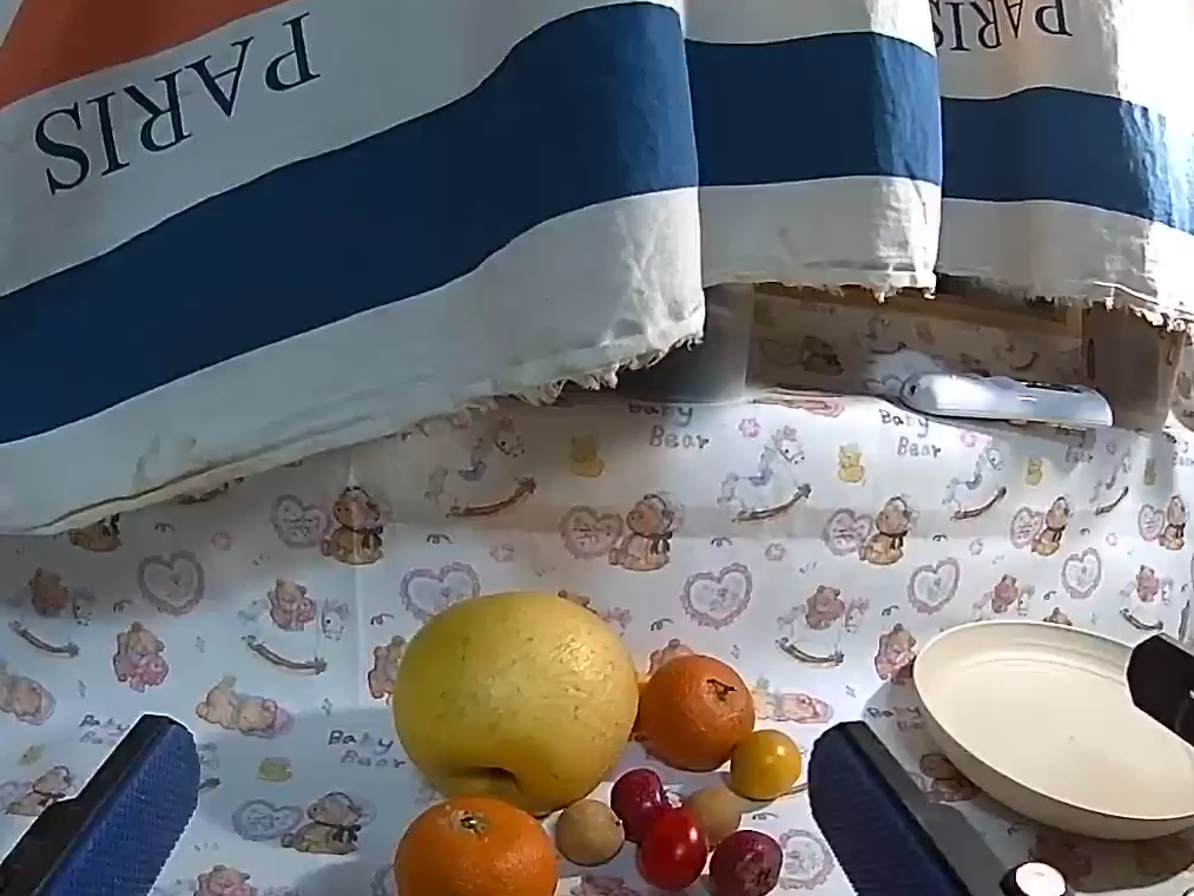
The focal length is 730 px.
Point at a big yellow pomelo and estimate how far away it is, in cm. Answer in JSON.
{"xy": [512, 696], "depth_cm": 22.7}
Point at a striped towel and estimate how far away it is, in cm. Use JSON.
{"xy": [119, 116], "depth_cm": 23.0}
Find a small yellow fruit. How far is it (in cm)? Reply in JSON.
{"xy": [767, 759], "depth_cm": 26.0}
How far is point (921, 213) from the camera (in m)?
0.245
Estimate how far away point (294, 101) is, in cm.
23.3
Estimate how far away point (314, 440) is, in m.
0.252
